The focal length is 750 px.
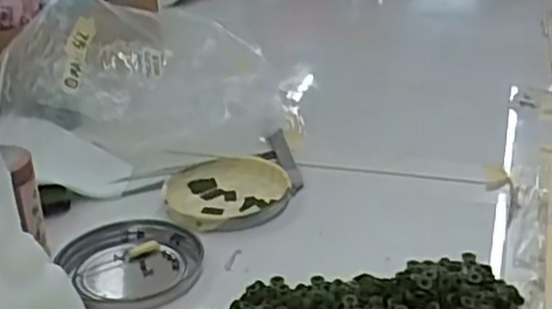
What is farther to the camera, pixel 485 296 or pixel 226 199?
pixel 226 199

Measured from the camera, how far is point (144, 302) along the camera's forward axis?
0.384 m

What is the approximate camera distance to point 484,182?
490 millimetres

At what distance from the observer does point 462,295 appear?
13.89 inches

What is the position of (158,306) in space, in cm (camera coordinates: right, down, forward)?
(-6.0, 7.7, 38.3)

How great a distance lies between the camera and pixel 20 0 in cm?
59.3

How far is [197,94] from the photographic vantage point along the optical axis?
573 millimetres

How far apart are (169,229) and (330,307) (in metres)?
0.131

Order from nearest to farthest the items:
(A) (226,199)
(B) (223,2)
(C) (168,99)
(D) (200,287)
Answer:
1. (D) (200,287)
2. (A) (226,199)
3. (C) (168,99)
4. (B) (223,2)

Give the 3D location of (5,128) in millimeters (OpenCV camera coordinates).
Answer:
(-189, -18, 525)

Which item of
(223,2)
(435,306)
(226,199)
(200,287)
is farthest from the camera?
(223,2)

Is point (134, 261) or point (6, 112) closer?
point (134, 261)

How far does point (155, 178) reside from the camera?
0.500 m

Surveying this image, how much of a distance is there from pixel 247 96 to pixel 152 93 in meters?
0.073

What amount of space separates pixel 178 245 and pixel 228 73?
0.649ft

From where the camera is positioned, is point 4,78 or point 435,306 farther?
point 4,78

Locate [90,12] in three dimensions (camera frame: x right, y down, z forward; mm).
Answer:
(-141, -107, 569)

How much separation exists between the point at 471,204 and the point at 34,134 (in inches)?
11.96

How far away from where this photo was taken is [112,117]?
1.722 feet

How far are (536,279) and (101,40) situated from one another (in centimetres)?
35.3

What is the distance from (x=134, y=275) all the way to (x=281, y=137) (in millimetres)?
185

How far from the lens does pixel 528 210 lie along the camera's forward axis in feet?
1.497

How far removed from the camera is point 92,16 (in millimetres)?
571
